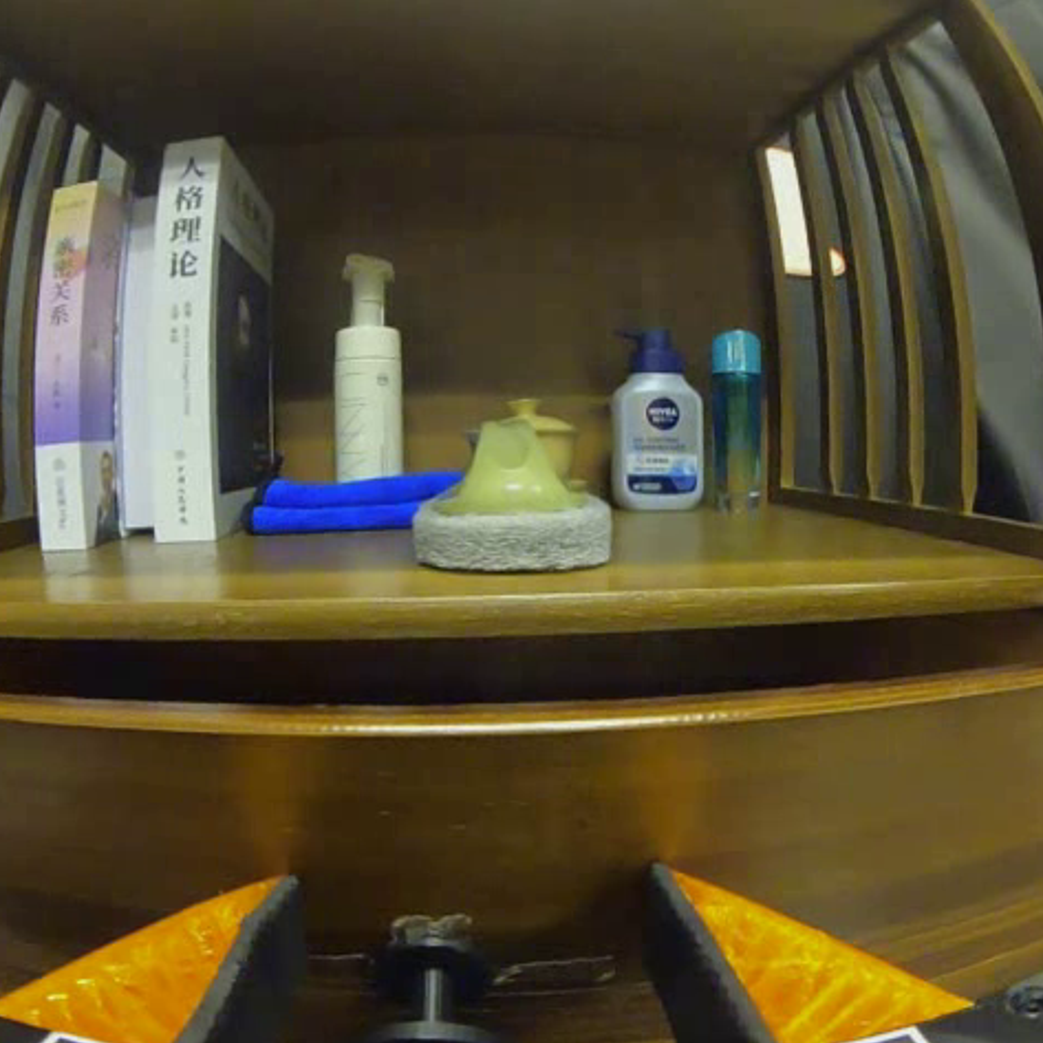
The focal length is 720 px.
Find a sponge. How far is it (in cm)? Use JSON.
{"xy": [490, 543], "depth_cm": 24.1}
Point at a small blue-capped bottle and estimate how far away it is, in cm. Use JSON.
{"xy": [735, 349], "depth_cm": 44.5}
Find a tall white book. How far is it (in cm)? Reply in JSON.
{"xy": [214, 470], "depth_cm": 36.2}
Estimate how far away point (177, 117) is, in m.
0.393
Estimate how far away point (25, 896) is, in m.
0.145
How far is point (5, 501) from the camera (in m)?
0.358
